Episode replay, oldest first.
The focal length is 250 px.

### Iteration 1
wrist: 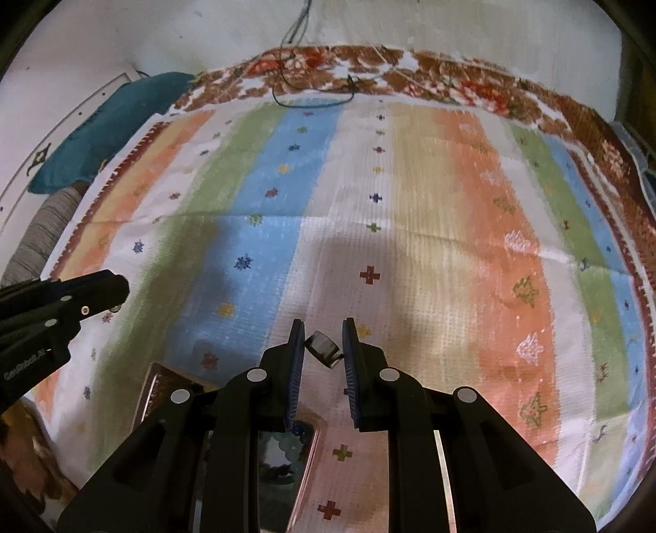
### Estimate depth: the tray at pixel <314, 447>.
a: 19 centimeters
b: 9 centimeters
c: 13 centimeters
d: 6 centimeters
c: 13 centimeters

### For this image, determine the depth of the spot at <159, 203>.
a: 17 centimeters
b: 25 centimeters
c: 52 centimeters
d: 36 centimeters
d: 36 centimeters

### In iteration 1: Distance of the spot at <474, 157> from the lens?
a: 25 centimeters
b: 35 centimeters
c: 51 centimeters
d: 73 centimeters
b: 35 centimeters

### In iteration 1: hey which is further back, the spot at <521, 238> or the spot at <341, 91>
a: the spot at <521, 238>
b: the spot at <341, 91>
b: the spot at <341, 91>


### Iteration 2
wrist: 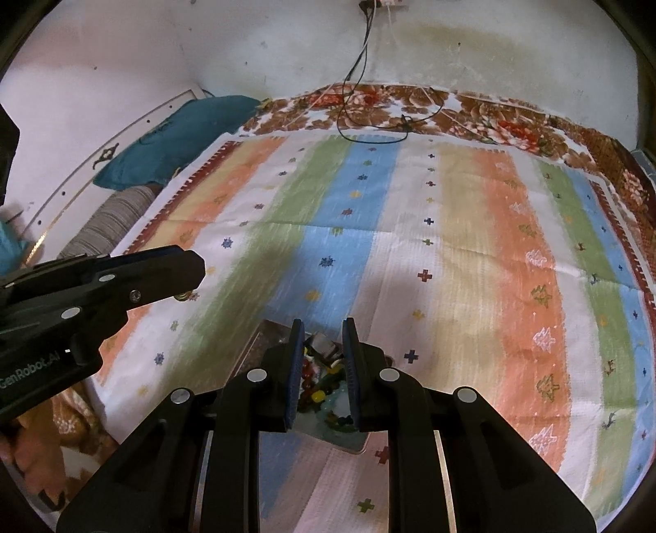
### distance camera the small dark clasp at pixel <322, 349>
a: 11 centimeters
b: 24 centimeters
a: 11 centimeters

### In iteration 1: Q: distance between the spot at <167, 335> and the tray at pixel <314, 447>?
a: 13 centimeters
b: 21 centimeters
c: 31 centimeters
b: 21 centimeters


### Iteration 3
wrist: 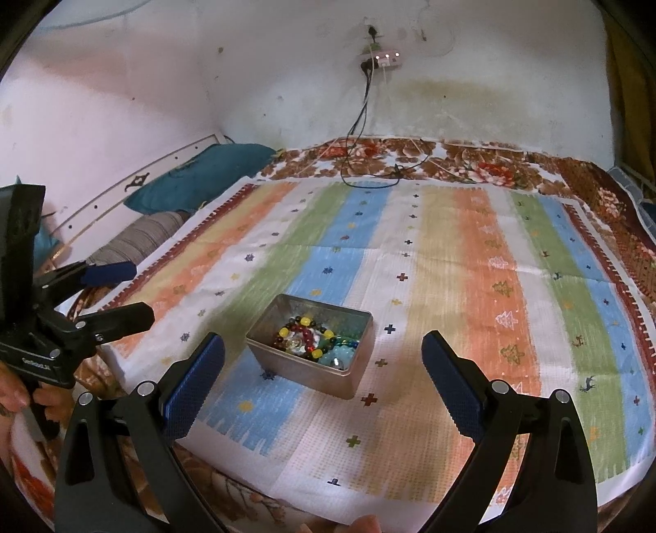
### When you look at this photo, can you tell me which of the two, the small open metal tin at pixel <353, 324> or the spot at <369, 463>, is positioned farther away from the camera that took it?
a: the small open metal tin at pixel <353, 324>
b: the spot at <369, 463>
a: the small open metal tin at pixel <353, 324>

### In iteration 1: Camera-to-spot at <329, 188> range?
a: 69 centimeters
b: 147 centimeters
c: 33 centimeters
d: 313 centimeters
c: 33 centimeters

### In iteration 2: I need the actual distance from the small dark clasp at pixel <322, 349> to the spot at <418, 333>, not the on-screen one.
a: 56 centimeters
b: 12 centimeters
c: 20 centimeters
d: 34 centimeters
c: 20 centimeters

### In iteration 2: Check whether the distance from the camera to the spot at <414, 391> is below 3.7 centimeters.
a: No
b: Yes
a: No

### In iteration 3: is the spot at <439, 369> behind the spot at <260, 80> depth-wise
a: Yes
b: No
b: No

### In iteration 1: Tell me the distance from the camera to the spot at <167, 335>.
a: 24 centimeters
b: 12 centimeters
a: 24 centimeters

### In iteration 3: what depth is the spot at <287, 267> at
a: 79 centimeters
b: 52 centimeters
b: 52 centimeters

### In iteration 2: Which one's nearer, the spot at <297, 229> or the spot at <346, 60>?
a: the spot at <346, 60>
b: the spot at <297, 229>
b: the spot at <297, 229>

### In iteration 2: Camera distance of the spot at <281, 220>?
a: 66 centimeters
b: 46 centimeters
b: 46 centimeters

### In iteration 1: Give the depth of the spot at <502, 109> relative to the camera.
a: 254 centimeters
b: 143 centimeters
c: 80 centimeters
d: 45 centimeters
d: 45 centimeters

